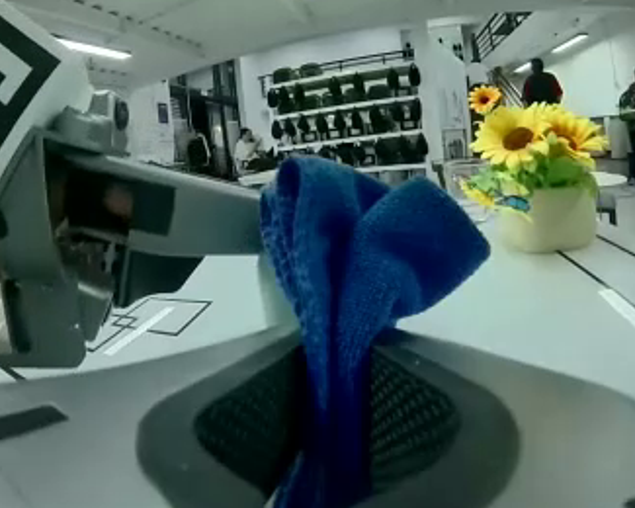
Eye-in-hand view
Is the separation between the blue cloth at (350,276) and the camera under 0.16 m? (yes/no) Yes.
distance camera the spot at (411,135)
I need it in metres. 3.12 m.
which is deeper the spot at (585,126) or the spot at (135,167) The spot at (585,126).
